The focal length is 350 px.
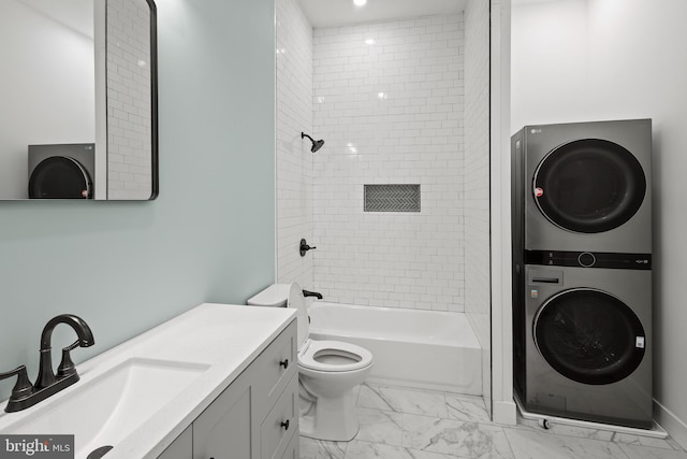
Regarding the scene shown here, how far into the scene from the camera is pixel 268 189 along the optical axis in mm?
2385

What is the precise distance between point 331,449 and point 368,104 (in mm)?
2827

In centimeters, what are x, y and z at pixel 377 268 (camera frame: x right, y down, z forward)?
(33, 38, 341)

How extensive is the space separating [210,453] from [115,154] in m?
0.97

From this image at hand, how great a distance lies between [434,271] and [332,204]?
1.17m

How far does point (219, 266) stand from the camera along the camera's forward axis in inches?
70.1

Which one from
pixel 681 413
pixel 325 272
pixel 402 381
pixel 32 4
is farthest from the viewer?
pixel 325 272

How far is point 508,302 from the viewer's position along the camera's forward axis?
2.19 m

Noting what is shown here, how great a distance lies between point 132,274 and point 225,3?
145 centimetres

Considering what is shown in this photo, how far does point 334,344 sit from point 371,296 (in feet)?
3.65

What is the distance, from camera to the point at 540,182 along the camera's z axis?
7.09ft

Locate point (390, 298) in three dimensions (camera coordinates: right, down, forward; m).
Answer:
(0.45, 0.66, 3.38)

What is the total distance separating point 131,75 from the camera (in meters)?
1.22

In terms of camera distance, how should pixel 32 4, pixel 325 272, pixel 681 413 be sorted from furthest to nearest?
pixel 325 272 → pixel 681 413 → pixel 32 4

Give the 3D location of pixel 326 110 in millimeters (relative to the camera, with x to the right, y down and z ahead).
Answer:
(-164, -1176, 3447)

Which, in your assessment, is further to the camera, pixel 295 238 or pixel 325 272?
pixel 325 272

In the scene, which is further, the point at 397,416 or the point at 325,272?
the point at 325,272

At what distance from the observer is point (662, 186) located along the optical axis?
2.11 meters

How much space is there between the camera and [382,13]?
3180mm

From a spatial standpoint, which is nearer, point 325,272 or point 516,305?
point 516,305

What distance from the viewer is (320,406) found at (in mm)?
2113

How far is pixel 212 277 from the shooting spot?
172cm

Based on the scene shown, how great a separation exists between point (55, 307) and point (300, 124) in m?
2.43
